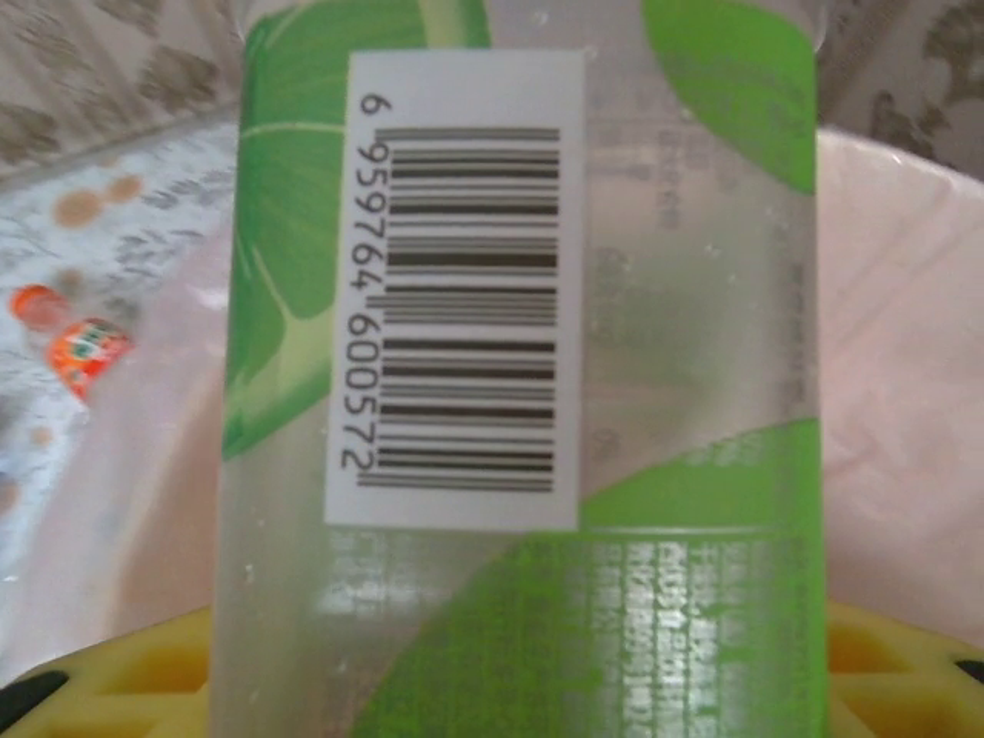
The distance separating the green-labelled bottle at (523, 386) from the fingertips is 5.5 centimeters.
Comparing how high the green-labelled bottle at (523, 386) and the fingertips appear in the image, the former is higher.
